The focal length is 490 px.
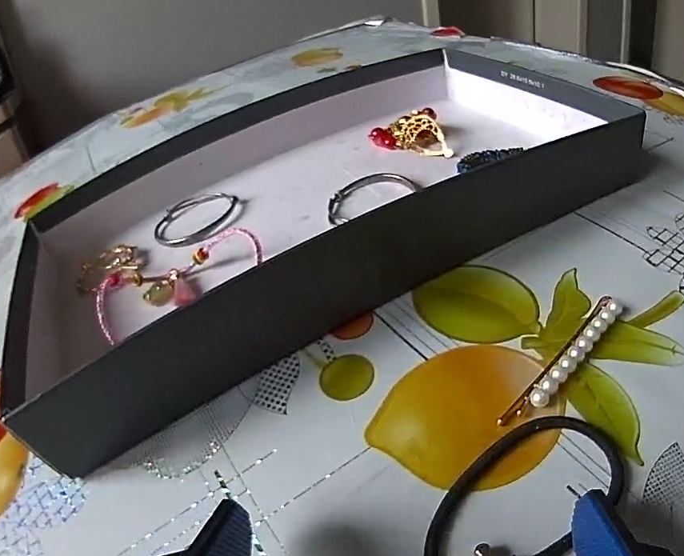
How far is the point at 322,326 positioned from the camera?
177mm

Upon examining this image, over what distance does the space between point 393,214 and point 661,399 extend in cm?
10.7

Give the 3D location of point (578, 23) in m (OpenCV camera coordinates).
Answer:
(1.033, -1.269, 1.929)

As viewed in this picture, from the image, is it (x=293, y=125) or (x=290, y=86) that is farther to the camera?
(x=290, y=86)

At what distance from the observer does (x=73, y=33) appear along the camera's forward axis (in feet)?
3.535

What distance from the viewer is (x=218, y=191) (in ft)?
0.950

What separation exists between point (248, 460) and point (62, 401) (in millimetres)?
63

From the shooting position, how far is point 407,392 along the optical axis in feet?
0.503

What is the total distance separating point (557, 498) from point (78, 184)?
433mm

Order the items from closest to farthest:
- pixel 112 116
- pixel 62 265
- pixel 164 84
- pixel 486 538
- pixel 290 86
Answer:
1. pixel 486 538
2. pixel 62 265
3. pixel 290 86
4. pixel 112 116
5. pixel 164 84

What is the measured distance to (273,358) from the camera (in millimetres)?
172

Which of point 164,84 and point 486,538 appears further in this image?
point 164,84

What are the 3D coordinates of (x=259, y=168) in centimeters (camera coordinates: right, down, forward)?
(-5.2, -6.9, 30.1)

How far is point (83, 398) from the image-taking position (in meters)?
0.137

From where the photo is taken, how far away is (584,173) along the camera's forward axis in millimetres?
201

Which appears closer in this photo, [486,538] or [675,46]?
[486,538]

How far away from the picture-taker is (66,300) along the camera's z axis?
0.241 metres

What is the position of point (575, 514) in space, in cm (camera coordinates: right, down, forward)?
(5.5, 5.5, 9.8)

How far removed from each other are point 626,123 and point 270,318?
18.1 cm

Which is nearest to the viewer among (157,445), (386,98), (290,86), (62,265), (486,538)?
(486,538)

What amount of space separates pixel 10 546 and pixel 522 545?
0.181 meters

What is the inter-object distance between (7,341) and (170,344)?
0.077 metres

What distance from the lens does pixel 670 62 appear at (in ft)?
8.381
